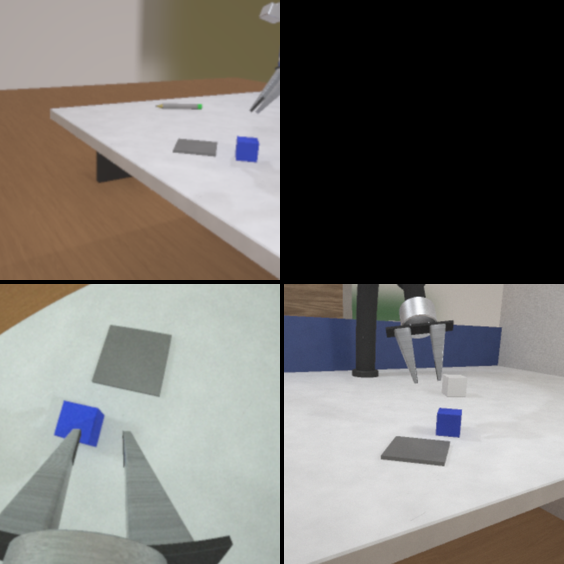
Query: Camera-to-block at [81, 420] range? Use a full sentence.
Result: The image puts the block at [81, 420] at a depth of 229 mm.
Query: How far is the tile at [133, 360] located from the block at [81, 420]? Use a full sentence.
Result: Measured in 3D, the distance from the tile at [133, 360] to the block at [81, 420] is 105 mm.
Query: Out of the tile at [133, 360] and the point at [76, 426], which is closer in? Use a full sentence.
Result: Of the point at [76, 426] and the tile at [133, 360], the one nearer the lens is the point at [76, 426].
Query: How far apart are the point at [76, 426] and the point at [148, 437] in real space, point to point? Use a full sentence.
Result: A straight line from the point at [76, 426] to the point at [148, 437] would be 85 mm long.
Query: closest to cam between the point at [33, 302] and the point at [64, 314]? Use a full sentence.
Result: Of the point at [33, 302] and the point at [64, 314], the lower depth value goes to the point at [64, 314].
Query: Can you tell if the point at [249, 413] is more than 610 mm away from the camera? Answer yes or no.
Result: No
